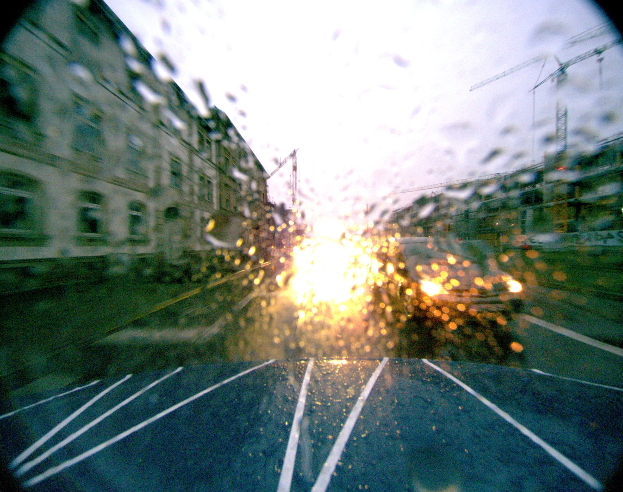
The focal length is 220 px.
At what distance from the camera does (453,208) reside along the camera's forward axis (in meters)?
74.2

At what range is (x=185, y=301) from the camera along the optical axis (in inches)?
265

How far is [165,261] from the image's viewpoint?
1377 cm

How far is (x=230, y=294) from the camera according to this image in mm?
7564

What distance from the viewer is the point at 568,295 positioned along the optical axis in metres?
5.94

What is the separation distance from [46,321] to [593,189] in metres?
68.2

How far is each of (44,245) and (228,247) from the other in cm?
1597

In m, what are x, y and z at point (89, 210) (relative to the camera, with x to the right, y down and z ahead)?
(-9.84, -1.68, 9.64)

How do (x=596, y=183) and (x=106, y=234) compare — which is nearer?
(x=106, y=234)

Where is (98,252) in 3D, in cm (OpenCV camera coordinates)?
(-962, 18, 984)

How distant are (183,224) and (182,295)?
454 inches

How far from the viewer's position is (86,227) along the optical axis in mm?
9515

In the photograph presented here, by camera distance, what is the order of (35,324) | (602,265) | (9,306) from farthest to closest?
(602,265), (9,306), (35,324)

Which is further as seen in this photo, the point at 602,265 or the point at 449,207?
the point at 449,207

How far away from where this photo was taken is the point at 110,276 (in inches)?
397

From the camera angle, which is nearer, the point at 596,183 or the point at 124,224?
the point at 124,224

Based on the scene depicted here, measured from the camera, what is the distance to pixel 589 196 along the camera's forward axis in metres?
36.9

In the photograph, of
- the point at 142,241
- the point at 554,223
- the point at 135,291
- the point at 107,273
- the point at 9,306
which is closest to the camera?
the point at 9,306

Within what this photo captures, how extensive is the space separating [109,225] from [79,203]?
1399 millimetres

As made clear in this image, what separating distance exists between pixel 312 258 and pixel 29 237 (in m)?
12.1

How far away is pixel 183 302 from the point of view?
661 centimetres

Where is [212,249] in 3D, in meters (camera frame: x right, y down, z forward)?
(-9.31, 0.10, 20.25)

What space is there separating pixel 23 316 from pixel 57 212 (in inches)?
211
